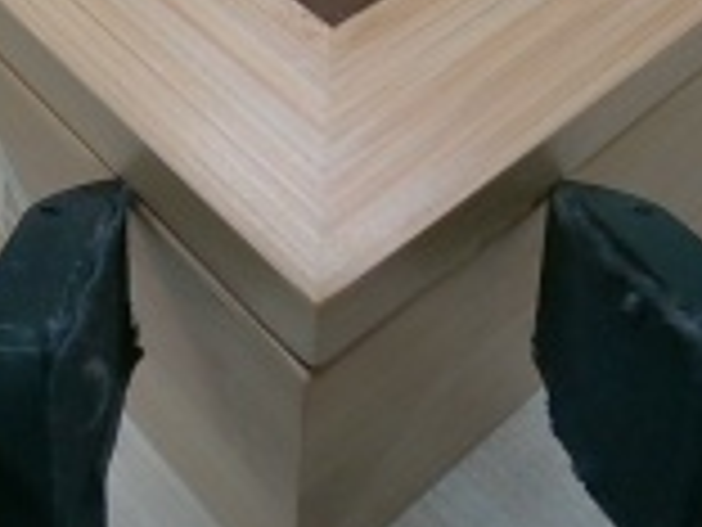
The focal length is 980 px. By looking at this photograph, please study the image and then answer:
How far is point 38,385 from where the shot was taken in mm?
66

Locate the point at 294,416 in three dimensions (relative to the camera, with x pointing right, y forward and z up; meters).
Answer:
(-0.005, 0.088, -0.013)

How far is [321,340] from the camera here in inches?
3.06

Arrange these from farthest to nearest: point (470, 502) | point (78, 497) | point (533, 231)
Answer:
1. point (470, 502)
2. point (533, 231)
3. point (78, 497)

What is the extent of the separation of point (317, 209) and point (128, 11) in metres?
0.03

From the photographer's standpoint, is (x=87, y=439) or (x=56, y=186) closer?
(x=87, y=439)

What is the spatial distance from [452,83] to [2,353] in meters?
0.04

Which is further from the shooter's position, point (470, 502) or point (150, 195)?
point (470, 502)

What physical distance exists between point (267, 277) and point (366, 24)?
2.7 centimetres

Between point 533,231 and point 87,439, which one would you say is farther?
point 533,231

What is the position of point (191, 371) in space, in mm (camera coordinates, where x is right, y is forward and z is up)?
(-18, 107, -12)

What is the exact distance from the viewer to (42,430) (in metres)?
0.07

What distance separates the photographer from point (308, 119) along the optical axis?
8.2 centimetres

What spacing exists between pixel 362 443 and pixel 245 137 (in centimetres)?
3.8

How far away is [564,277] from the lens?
89 millimetres

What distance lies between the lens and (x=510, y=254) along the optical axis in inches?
3.83

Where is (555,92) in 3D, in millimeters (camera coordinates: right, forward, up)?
(18, 87, 15)

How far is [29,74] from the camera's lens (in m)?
0.09

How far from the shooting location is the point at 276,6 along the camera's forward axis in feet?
0.29

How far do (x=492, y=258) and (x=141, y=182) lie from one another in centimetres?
3.4

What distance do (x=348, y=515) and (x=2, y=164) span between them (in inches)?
2.69

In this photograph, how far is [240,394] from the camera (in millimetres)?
97

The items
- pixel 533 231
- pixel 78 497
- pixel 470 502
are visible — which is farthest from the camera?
pixel 470 502
